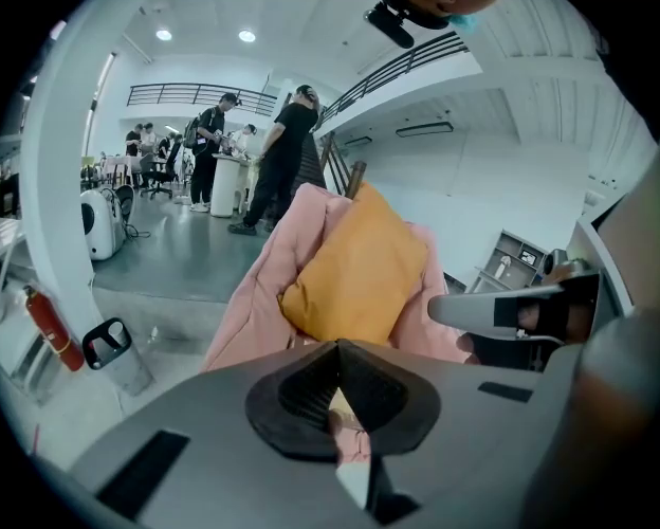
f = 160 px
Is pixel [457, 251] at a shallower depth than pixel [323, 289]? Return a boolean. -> False
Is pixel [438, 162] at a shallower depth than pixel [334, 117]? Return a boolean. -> True
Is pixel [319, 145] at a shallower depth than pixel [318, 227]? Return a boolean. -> False
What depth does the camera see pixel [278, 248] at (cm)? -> 45
